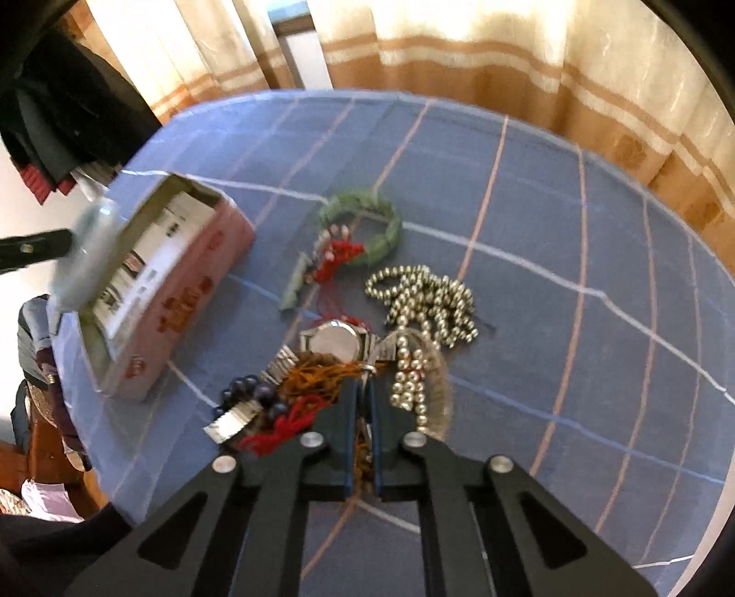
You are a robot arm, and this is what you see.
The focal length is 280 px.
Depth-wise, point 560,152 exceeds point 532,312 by 1.6 inches.
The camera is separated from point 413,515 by 5.1 inches.
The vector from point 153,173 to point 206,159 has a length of 5.8 inches.
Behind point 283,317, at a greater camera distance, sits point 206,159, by 4.2 inches.
